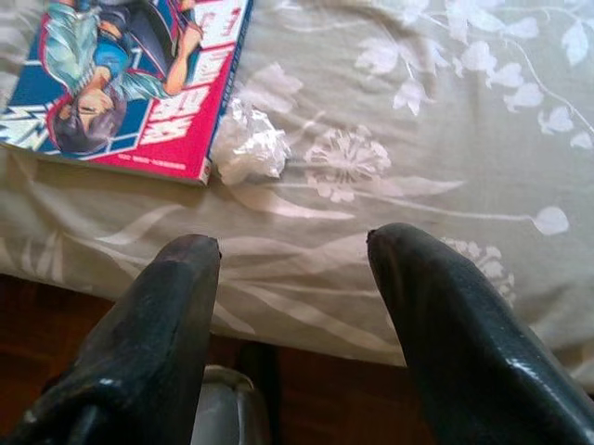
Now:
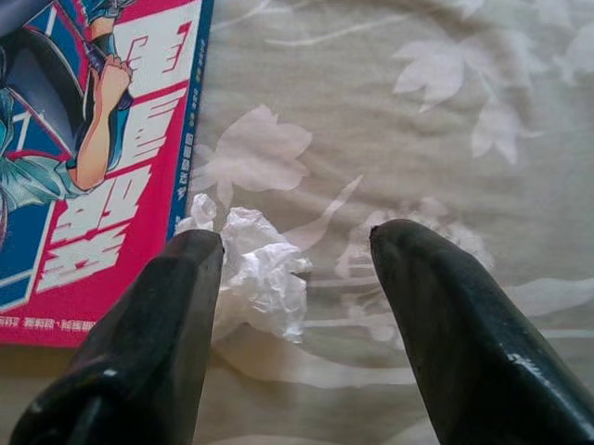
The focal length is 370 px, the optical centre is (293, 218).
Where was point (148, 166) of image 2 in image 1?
[208, 87]
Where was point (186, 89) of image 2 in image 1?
[233, 47]
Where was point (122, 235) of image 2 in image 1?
[190, 121]
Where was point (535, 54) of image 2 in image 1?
[441, 55]
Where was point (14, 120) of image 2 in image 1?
[132, 51]
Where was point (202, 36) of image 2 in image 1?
[246, 17]
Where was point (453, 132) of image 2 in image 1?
[384, 92]
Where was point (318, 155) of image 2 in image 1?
[304, 95]
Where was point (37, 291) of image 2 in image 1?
[141, 144]
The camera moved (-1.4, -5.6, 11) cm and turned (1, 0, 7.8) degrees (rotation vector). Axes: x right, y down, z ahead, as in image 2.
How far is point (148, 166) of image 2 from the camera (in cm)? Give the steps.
Same point in image 1: (208, 87)
Lens distortion: small
With the camera's turn undone = (208, 87) rotated by (-1, 0, -7.8) degrees = (192, 107)
Parallax in y = 107 - 166 = -59 px
Pixels from centre = 107 - 218 = -111 px
Depth = (focal length · move down - pixels from centre · move ahead) / parallax = (370 · (-5.6) - (-111) · 11) / (-59) = (-2072 - (-1221)) / (-59) = -851 / (-59) = 14.4 cm
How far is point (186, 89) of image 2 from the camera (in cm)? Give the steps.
Same point in image 1: (233, 47)
Lens distortion: small
With the camera's turn undone = (233, 47) rotated by (-1, 0, -7.8) degrees = (211, 64)
Parallax in x = 211 - 186 = 25 px
Pixels from centre = 211 - 293 = -82 px
Depth = (focal length · move right - pixels from centre · move ahead) / parallax = (370 · (-1.4) - (-82) · 11) / 25 = (-518 - (-902)) / 25 = 384 / 25 = 15.4 cm
